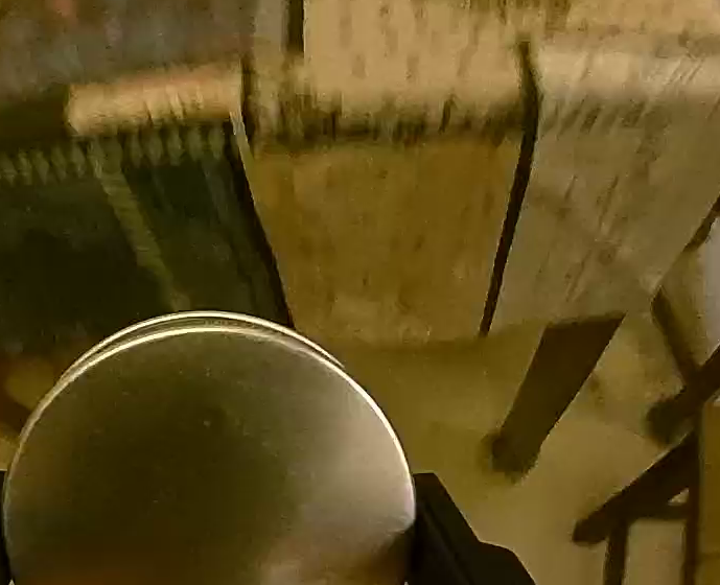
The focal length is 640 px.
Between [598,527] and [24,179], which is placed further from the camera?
[598,527]

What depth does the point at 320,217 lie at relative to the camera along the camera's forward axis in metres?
0.330

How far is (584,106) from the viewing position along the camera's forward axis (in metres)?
0.266

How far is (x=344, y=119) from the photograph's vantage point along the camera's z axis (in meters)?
0.272

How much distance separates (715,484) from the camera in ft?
1.464

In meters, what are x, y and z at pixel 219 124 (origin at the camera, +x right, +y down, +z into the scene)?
(-0.060, -0.075, 0.275)

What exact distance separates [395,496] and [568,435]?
2.984ft

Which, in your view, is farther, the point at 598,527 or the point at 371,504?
the point at 598,527

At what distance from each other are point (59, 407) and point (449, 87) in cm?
22.2

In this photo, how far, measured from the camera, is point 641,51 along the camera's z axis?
10.66 inches

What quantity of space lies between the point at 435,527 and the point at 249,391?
4.0 centimetres

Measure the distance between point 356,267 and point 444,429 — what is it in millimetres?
635

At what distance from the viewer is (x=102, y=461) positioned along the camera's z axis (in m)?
0.093

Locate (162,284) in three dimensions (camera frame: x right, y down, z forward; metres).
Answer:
(-0.121, -0.005, 0.384)

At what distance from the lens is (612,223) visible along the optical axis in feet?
1.107

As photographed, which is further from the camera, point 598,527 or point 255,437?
point 598,527

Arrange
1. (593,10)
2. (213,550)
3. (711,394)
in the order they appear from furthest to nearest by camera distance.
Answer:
1. (711,394)
2. (593,10)
3. (213,550)

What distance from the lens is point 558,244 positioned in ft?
1.163

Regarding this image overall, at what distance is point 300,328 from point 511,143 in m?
0.212

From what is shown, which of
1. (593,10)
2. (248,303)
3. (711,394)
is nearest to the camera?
(593,10)

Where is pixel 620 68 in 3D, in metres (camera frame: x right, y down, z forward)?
(0.123, -0.100, 0.265)

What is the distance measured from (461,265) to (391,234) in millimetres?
53

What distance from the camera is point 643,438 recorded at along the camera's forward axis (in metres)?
0.925
